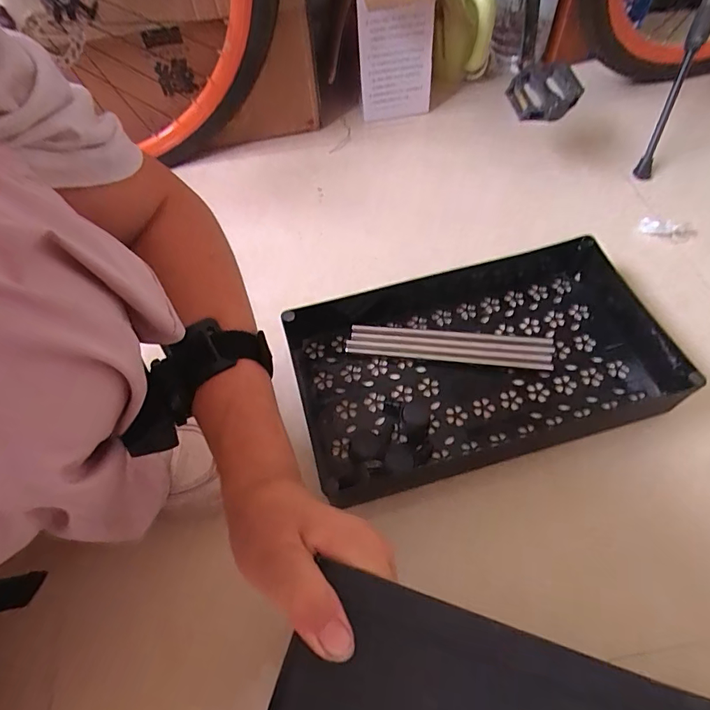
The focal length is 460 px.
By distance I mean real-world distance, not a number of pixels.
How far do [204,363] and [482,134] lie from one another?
26.99 inches

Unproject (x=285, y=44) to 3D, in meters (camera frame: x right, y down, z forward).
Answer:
(-0.117, -0.519, 0.767)

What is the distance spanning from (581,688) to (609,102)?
1.013 meters

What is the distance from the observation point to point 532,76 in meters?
0.673

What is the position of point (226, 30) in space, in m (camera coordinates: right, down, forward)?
(-0.184, -0.466, 0.658)

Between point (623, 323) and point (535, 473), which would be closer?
point (535, 473)

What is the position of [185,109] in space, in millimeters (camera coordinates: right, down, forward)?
(-277, -402, 750)

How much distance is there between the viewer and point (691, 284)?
1.996ft

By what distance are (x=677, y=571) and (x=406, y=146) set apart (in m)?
0.718

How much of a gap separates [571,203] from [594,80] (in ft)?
1.166

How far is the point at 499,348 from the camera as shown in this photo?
22.07 inches

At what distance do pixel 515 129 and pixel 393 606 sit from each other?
0.798m

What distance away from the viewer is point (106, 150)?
0.250 m

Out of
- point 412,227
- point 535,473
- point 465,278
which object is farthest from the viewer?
point 412,227

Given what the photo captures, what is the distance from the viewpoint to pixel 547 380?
546 mm

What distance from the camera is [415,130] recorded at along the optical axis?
82.5 cm

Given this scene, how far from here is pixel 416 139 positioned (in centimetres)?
80.3

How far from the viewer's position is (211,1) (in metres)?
0.640

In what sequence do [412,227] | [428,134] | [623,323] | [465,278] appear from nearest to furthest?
[623,323]
[465,278]
[412,227]
[428,134]

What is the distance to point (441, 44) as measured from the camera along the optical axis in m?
0.898

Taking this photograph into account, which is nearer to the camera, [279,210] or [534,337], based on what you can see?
[534,337]

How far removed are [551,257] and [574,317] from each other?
0.272ft

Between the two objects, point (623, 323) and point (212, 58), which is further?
point (212, 58)
